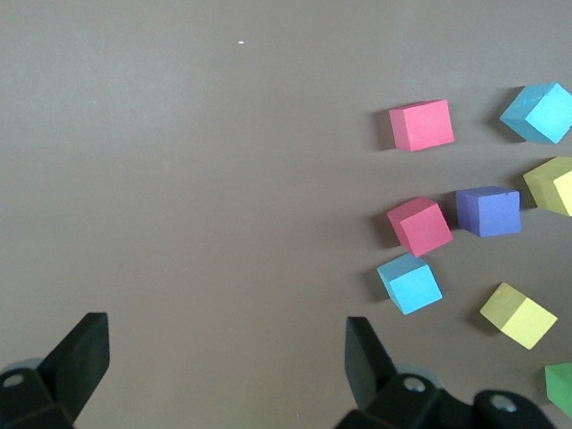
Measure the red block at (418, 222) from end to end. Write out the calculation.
Actual size ≈ 7.6 cm
Opposite edges: (408, 201), (432, 250)
Size in pixels = sqrt((432 - 408)^2 + (250 - 201)^2) = 55 px
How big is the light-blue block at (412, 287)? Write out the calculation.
Actual size ≈ 7.9 cm
Opposite edges: (397, 257), (422, 306)
Size in pixels = sqrt((422 - 397)^2 + (306 - 257)^2) = 55 px
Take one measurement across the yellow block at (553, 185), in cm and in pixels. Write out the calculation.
Actual size ≈ 8.2 cm
Opposite edges: (553, 158), (553, 211)
Size in pixels = 211 - 158 = 53 px
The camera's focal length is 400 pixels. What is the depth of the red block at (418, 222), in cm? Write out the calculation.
Depth = focal length * actual size / size in pixels = 400 * 7.6 / 55 = 55.3 cm
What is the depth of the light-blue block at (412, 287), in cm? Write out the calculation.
Depth = focal length * actual size / size in pixels = 400 * 7.9 / 55 = 57.5 cm
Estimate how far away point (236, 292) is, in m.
0.641
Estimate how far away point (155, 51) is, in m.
0.584
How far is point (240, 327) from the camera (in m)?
0.651
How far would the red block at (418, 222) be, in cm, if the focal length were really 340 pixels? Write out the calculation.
Depth = focal length * actual size / size in pixels = 340 * 7.6 / 55 = 47.0 cm
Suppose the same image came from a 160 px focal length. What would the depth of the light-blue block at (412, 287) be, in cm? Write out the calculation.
Depth = focal length * actual size / size in pixels = 160 * 7.9 / 55 = 23.0 cm
